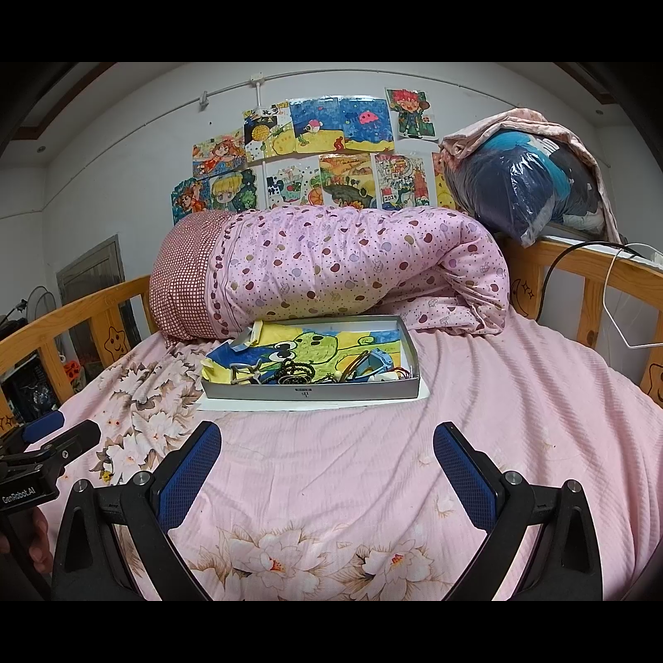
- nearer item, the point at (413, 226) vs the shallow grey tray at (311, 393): The shallow grey tray at (311, 393).
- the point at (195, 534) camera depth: 168 millimeters.
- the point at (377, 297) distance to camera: 518 millimeters.
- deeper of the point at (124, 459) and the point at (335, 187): The point at (335, 187).
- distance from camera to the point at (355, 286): 493 millimeters.
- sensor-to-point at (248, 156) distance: 949 millimeters.
